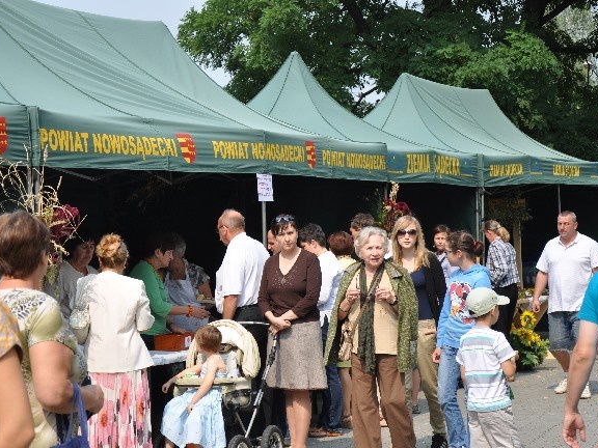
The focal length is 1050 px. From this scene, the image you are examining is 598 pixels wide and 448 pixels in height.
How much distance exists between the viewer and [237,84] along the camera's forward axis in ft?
95.6

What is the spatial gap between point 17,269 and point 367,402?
13.6 feet

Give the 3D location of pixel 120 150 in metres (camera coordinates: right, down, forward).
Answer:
(-1.37, -0.56, 8.08)

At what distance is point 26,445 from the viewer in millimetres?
2678

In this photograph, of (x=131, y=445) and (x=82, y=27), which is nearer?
(x=131, y=445)

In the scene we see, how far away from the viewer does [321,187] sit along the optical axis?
13435mm

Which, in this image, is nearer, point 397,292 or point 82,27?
point 397,292

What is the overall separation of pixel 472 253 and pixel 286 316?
1.51 m

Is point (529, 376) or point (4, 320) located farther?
point (529, 376)

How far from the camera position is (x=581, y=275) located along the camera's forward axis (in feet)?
36.6

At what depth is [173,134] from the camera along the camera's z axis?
8.67 metres

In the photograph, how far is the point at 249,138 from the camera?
949 cm

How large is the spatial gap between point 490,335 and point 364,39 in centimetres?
2169

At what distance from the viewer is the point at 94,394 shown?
12.2 ft

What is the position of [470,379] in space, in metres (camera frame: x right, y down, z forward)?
(1.10, 0.99, 6.75)

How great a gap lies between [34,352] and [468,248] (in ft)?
16.8

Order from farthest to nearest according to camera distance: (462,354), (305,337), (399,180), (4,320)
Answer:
(399,180) → (305,337) → (462,354) → (4,320)

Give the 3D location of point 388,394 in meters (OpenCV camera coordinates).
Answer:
(0.62, 1.18, 7.29)

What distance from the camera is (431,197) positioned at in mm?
16170

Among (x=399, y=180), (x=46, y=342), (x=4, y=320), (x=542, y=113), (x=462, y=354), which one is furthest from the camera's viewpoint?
(x=542, y=113)

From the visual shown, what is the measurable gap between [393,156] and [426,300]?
4.36 metres

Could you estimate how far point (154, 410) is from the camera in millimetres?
8586

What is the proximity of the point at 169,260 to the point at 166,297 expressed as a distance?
35cm
